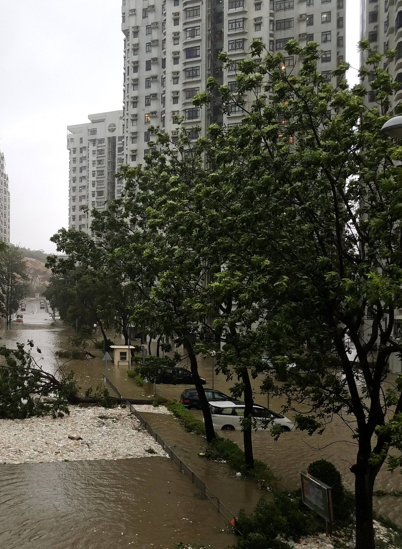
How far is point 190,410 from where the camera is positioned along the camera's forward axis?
74.6 feet

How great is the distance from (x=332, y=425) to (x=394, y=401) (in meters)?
13.6

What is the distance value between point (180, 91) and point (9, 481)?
169ft

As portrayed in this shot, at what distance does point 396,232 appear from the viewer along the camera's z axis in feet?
30.8

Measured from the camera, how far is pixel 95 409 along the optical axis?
2134 centimetres

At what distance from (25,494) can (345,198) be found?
1025cm

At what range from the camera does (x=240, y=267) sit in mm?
10641

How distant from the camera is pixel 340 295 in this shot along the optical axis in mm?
8336

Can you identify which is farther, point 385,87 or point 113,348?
point 113,348

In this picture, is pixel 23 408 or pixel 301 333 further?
pixel 23 408

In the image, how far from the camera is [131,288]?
56.6 feet

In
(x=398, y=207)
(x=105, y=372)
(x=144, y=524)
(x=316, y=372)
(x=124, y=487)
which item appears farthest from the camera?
(x=105, y=372)

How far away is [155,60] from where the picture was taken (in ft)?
224

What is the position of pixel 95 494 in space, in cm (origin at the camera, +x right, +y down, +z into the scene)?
(-267, 559, 1243)

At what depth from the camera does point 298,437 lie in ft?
62.7

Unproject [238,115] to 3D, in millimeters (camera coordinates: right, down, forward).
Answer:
(3739, -15862, 48625)

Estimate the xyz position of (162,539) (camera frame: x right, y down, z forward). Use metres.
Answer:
(-0.79, 5.50, 10.11)

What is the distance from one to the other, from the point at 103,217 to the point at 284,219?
1806 centimetres

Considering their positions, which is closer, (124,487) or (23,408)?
(124,487)

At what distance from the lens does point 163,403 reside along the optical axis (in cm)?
2417

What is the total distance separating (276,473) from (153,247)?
7.84 meters

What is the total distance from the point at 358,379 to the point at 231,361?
120 inches

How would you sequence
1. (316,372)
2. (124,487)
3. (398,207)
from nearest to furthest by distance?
(398,207) < (316,372) < (124,487)
